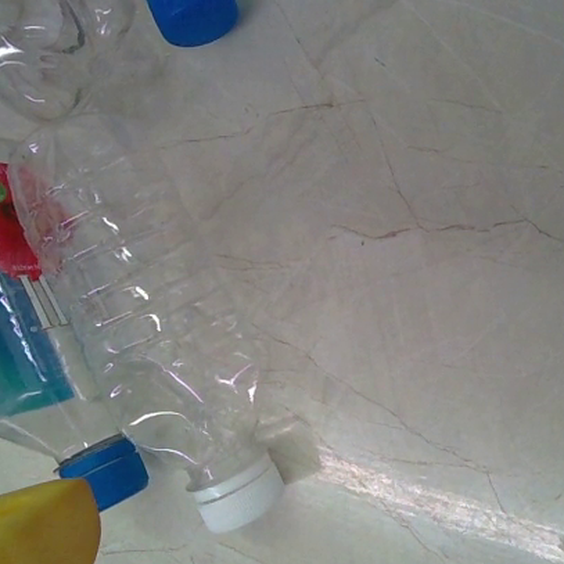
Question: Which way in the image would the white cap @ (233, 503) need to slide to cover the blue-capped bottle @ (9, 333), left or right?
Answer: Left

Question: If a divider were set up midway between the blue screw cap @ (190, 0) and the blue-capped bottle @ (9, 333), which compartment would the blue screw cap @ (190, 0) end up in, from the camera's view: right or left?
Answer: Right

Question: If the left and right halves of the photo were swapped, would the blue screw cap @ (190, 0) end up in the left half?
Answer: No

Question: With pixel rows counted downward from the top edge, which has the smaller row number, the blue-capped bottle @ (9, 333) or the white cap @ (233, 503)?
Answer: The blue-capped bottle

